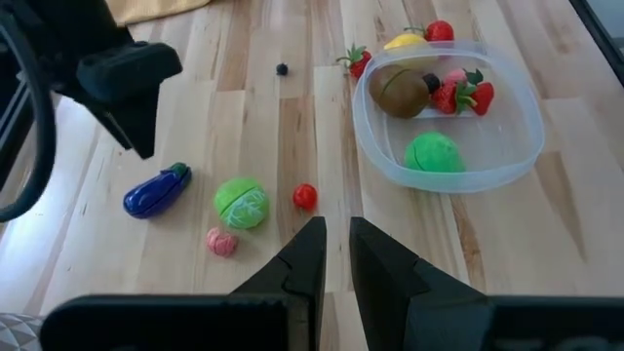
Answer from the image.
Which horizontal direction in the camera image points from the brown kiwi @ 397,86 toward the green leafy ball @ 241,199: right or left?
left
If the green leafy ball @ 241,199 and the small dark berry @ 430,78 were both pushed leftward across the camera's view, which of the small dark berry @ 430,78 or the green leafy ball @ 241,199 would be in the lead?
the green leafy ball
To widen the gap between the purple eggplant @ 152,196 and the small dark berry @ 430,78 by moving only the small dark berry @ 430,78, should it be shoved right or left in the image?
right
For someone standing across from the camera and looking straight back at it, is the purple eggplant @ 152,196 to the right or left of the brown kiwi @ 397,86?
right
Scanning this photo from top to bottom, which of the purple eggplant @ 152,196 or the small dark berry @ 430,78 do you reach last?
the purple eggplant
